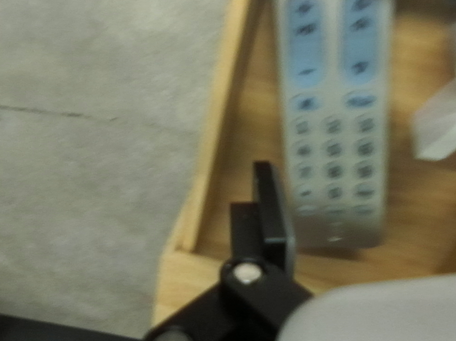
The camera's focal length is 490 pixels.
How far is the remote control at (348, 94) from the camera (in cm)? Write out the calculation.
Actual size ~ 4.9 cm
Edges: (280, 94), (387, 94)
Size in pixels = 387 - 280 = 107 px
Depth = focal length * actual size / size in pixels = 490 * 4.9 / 107 = 22.4 cm
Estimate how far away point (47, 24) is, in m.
0.364
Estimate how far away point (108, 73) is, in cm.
37.7
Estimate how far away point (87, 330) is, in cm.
64.6
